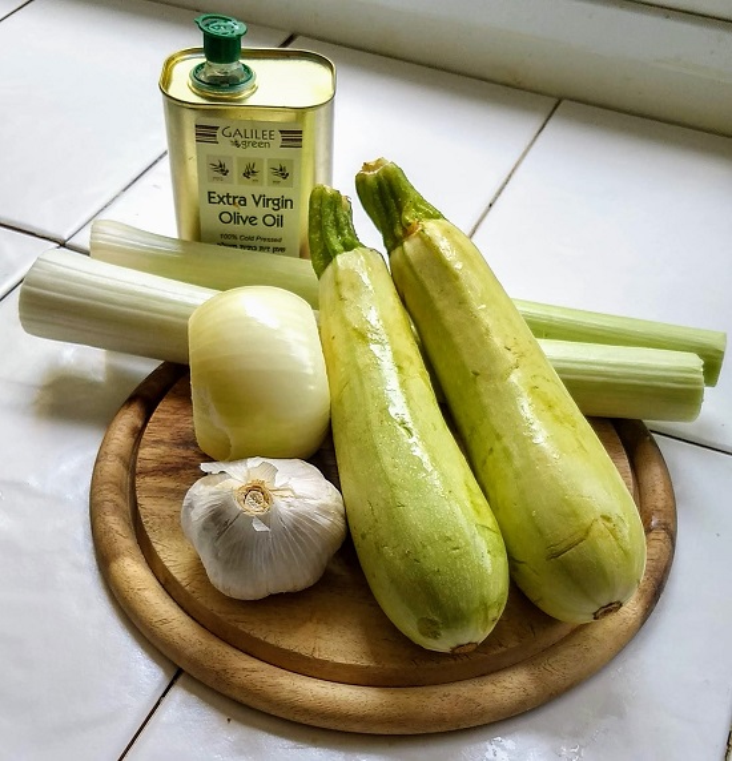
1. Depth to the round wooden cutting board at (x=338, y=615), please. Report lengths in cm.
Approximately 61.8 cm.
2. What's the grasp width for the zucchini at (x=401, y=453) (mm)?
Approximately 49 mm.
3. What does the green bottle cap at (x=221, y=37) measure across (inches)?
Approximately 1.0 in.
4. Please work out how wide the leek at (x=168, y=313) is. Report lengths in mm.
Approximately 37 mm.
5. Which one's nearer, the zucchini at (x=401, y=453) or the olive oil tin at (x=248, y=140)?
The zucchini.
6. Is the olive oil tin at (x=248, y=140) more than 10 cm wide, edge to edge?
No.
